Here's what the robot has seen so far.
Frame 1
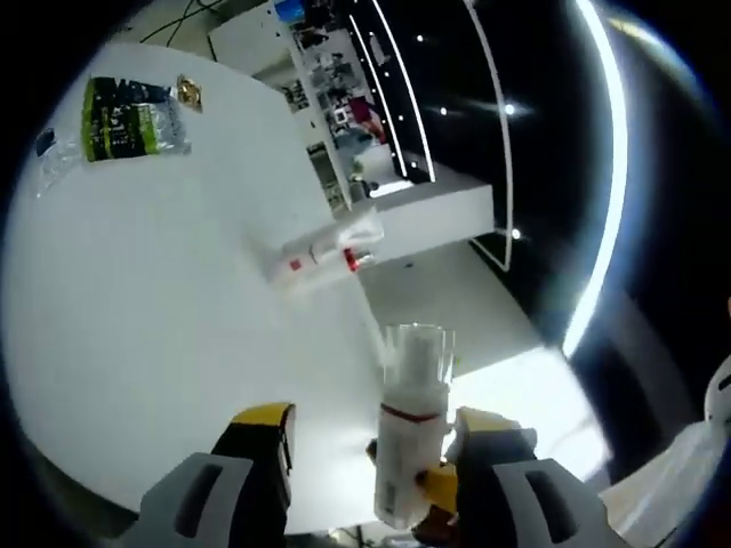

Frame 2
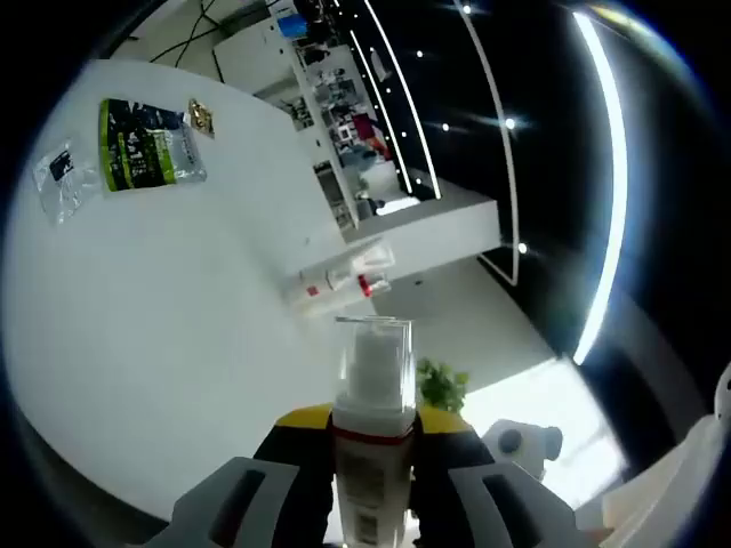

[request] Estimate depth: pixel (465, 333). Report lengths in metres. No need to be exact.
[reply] 3.0 metres
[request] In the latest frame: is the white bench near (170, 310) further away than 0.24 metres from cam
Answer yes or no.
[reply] no
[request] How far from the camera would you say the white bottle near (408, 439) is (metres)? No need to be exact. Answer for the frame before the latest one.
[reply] 0.1 metres
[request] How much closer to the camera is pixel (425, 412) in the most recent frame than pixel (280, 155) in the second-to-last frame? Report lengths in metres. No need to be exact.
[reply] 0.4 metres
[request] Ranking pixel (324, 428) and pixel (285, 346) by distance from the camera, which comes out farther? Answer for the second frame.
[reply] pixel (285, 346)
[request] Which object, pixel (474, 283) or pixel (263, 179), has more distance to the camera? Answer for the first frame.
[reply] pixel (474, 283)
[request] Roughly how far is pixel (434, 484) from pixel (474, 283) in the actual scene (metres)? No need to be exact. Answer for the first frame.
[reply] 3.5 metres
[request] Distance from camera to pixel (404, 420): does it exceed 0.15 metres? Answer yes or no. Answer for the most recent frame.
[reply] no
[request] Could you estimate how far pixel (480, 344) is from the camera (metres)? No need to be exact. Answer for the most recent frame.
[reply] 2.8 metres
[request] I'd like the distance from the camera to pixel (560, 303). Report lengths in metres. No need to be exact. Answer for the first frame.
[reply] 2.3 metres
